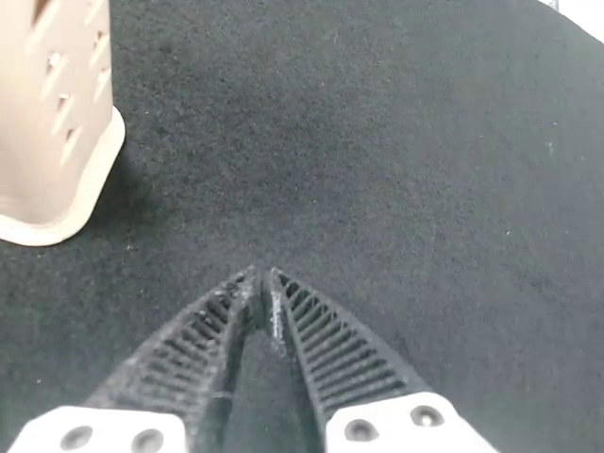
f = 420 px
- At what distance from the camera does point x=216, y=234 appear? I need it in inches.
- 7.4 in
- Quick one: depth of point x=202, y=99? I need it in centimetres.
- 21.3 cm
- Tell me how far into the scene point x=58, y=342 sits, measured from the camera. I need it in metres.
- 0.154 m
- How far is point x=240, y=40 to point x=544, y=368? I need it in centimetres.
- 23.3 cm
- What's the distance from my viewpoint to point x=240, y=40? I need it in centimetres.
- 23.6 cm
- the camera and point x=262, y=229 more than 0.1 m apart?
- yes
